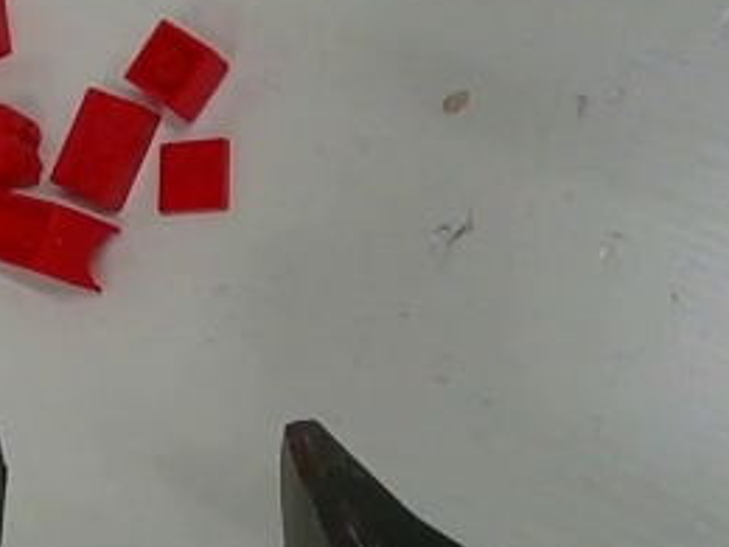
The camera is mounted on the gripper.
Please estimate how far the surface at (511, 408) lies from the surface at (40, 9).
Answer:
146 millimeters.
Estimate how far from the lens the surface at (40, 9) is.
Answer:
264 millimeters.
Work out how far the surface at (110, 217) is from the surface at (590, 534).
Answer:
122 millimeters.
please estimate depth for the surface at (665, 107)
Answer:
223 millimeters.
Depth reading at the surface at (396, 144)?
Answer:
235 millimeters.
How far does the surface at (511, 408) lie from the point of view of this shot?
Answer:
220 millimeters.
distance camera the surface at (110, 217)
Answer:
249 millimeters.
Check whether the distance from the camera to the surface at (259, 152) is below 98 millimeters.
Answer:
Nope.
